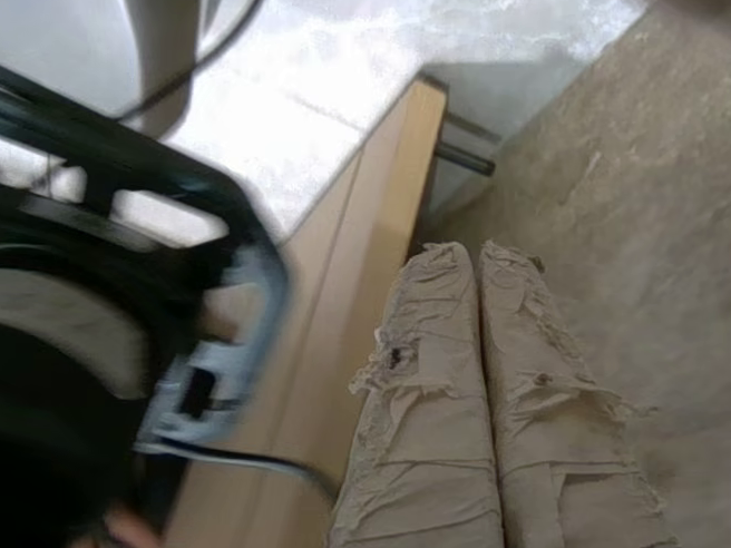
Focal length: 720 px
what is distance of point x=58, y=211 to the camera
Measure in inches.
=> Depth: 9.8 inches.
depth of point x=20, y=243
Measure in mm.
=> I'd say 243 millimetres.
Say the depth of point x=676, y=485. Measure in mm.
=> Close to 389 millimetres.
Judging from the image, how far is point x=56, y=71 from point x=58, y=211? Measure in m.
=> Roughly 0.379 metres.
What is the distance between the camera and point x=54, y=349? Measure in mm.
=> Looks like 213 millimetres.
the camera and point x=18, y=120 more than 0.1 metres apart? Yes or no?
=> Yes
